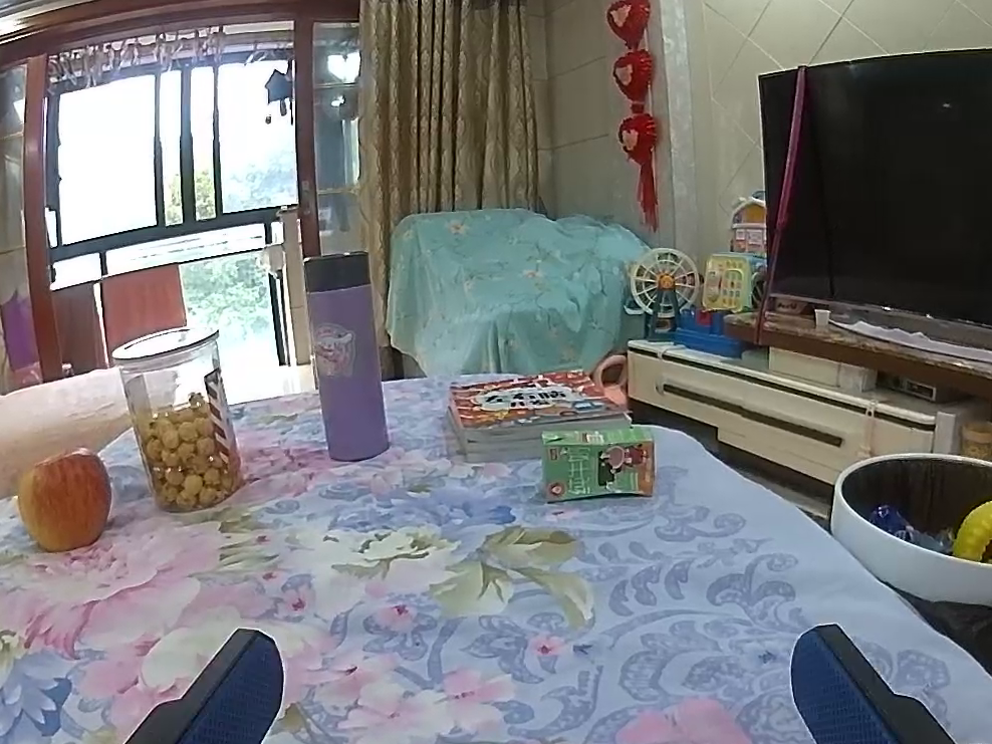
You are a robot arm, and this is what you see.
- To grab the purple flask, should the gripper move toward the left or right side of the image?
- left
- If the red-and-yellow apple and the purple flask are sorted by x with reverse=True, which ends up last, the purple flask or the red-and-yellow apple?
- the red-and-yellow apple
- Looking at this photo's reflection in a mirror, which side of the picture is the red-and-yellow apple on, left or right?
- right
